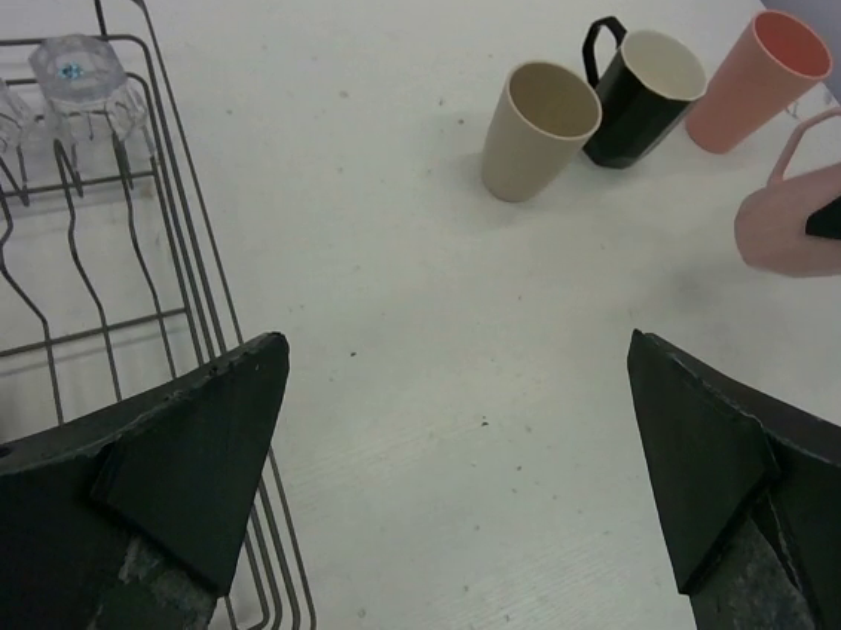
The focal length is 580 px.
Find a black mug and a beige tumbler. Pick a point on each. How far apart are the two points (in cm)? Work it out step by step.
Black mug: pixel (656, 76), depth ≈ 51.3 cm
Beige tumbler: pixel (520, 150), depth ≈ 43.9 cm
Difference across the image ≈ 15.0 cm
Depth difference = 51.3 − 43.9 = 7.4 cm
Total distance = √(difference across the image² + depth difference²) = √(15.0² + 7.4²) = 16.7 cm
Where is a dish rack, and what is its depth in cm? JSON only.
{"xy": [116, 303], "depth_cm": 37.4}
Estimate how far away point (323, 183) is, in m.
0.460
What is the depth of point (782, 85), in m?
0.528
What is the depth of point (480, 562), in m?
0.369
